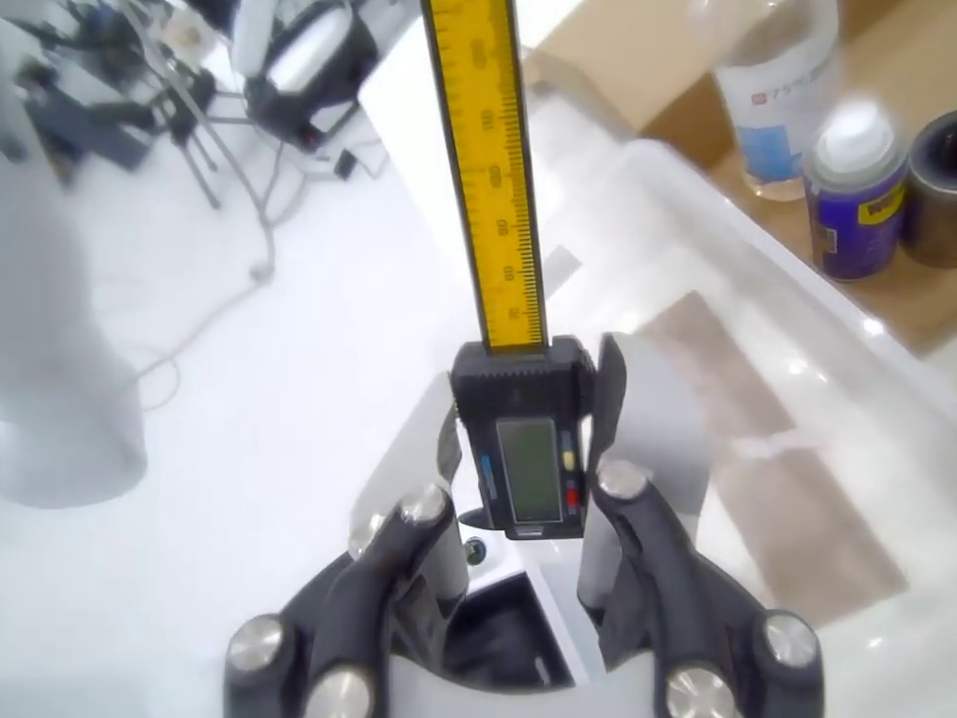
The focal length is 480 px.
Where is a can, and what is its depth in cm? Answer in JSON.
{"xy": [858, 159], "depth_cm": 19.9}
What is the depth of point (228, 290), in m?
2.436
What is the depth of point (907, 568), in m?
0.233
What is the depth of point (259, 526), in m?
1.759
